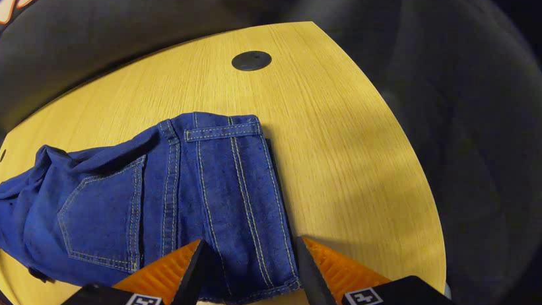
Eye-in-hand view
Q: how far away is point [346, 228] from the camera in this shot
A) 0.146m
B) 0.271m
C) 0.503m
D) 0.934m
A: A
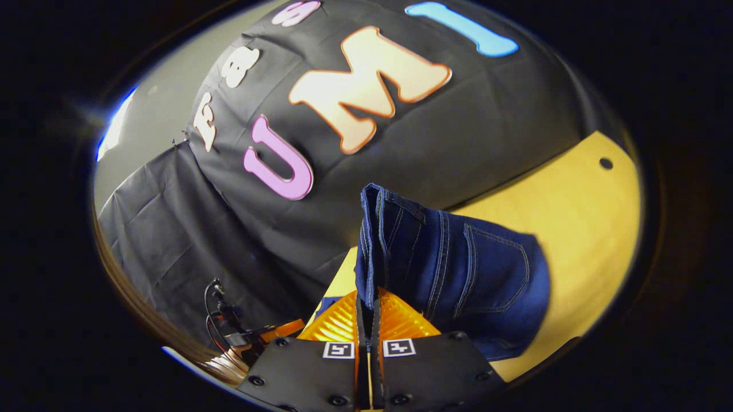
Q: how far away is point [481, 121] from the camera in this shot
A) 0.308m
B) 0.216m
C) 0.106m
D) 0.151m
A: A
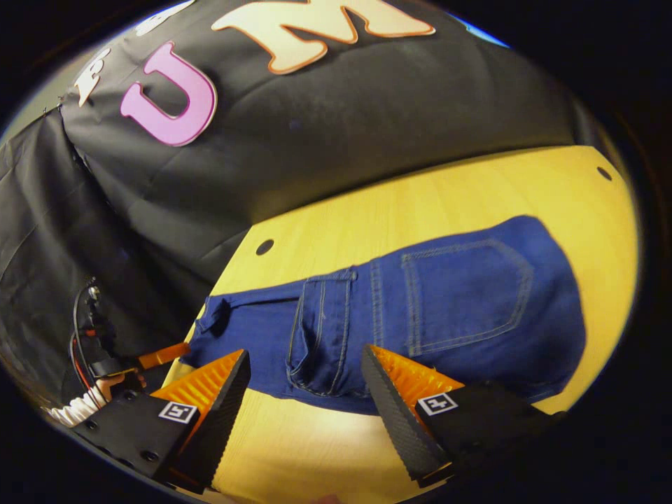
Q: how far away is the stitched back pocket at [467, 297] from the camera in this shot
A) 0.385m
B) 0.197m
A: B
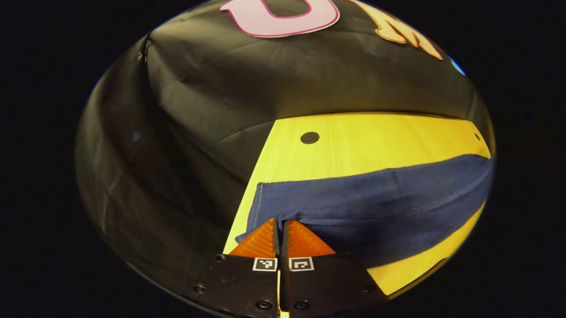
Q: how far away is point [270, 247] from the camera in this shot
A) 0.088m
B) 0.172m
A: A
